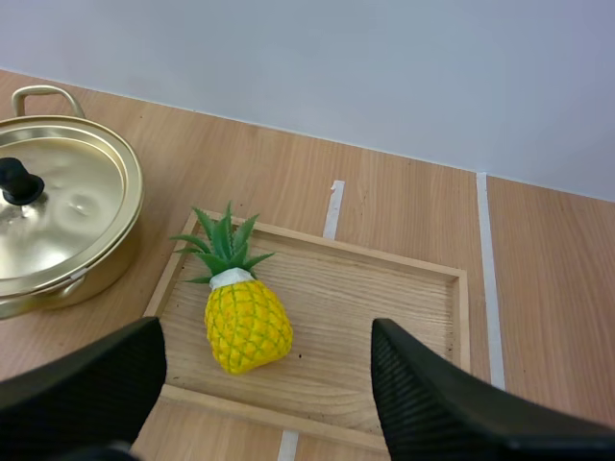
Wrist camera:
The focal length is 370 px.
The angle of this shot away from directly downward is 32 deg.
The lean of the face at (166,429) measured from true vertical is 90 deg.
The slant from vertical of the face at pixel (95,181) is 81 deg.
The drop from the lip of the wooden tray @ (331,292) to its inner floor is 16 millimetres.
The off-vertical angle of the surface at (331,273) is 89 deg.
